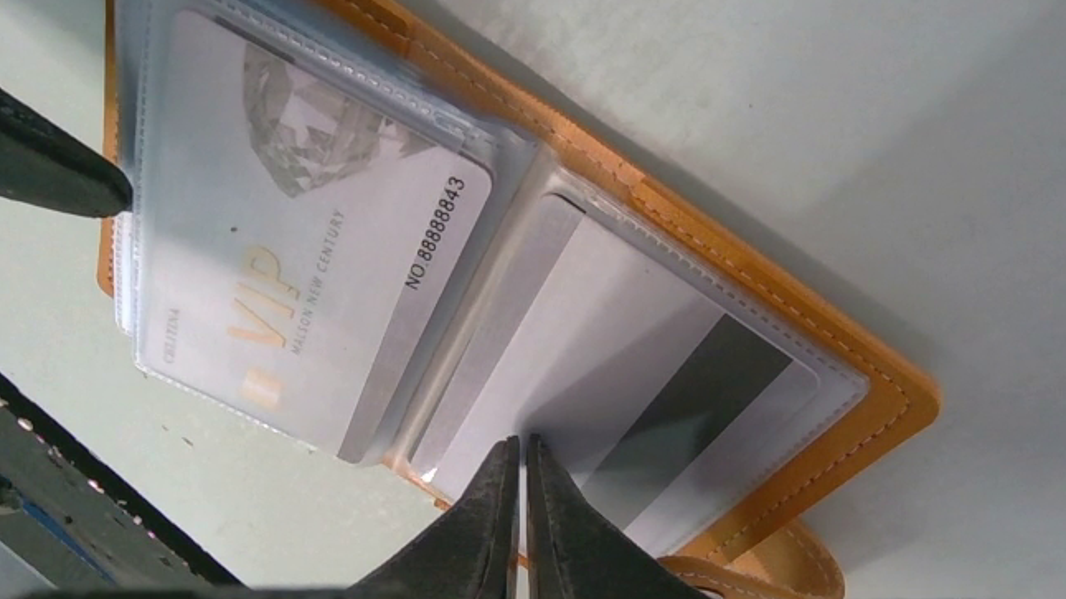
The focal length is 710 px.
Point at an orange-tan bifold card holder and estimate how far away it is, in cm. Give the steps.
Location: (405, 273)
Edges: (110, 109), (874, 458)
Apparent span = √((874 - 110)² + (458 - 109)²) = 840 px
True span ≈ 14.5 cm
Distance from the camera = focal length × true span / apparent span = 710 × 14.5 / 840 = 12.3 cm
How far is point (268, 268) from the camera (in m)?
0.134
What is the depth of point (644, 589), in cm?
7.5
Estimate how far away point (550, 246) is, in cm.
11.9
